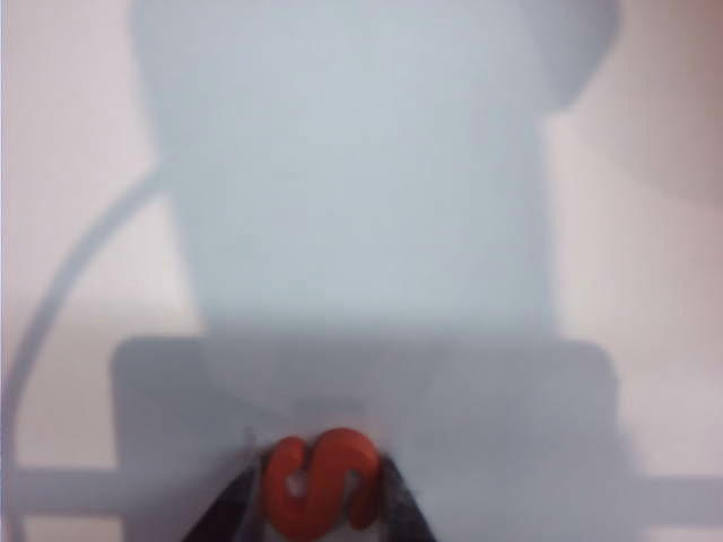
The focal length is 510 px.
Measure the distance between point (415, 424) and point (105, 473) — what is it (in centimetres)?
6.4

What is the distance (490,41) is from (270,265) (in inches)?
2.18

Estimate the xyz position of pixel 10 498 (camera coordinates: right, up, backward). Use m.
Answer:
(-0.075, -0.048, -0.107)

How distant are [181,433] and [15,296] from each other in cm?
4.1

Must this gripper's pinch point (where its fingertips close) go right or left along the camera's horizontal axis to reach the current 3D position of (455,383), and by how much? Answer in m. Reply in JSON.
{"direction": "right", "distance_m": 0.026}

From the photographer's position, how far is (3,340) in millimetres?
100

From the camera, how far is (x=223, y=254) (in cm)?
9.6

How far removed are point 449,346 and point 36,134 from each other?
85mm

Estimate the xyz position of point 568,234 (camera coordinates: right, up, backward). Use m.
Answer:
(0.037, 0.006, -0.094)

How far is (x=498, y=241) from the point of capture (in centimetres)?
9.4

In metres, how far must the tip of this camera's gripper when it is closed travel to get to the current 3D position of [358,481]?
0.008

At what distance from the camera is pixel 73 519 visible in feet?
0.352

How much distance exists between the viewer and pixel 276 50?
0.293 feet

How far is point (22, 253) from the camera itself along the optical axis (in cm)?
9.7

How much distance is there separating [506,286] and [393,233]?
2.3 centimetres

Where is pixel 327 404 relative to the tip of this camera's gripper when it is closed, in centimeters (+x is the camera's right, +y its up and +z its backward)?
(0.1, 1.0, -0.5)

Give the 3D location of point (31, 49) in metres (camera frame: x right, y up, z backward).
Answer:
(-0.059, 0.039, -0.090)

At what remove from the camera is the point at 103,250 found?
0.316 feet

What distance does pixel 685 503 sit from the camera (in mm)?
103

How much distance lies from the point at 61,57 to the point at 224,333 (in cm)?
5.7

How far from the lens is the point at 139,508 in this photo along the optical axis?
0.349 feet
